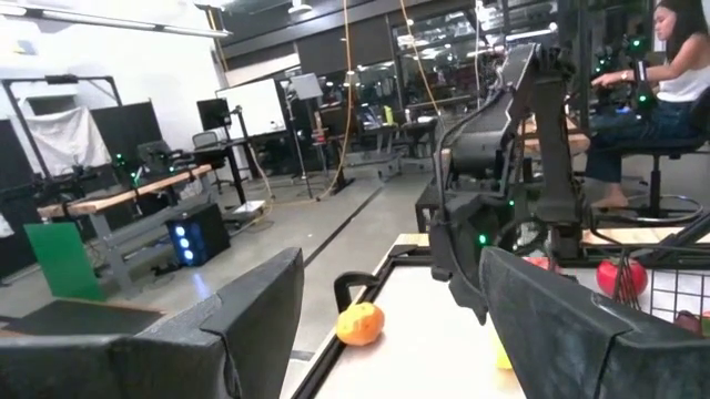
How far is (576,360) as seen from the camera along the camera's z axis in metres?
0.066

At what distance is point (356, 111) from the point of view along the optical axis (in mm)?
4677

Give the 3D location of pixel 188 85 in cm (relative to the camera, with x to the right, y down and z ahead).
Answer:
(-244.8, -168.4, 511.7)

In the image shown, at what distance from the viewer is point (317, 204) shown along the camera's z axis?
4637 mm

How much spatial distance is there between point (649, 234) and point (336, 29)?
193.95 inches

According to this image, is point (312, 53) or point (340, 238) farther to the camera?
point (312, 53)

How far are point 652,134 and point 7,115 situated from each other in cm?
531.1

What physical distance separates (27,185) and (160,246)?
4.262ft

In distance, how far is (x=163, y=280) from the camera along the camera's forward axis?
3270mm

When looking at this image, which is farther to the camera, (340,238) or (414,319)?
(340,238)

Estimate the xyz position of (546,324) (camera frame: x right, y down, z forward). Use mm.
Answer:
(39, 25, 74)

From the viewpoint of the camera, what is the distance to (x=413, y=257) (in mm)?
862

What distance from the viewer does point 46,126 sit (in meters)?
3.399

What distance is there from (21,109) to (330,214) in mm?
3181

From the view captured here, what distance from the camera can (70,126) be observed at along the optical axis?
11.682 feet

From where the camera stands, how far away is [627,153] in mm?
2262

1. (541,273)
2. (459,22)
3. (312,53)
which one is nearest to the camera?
(541,273)
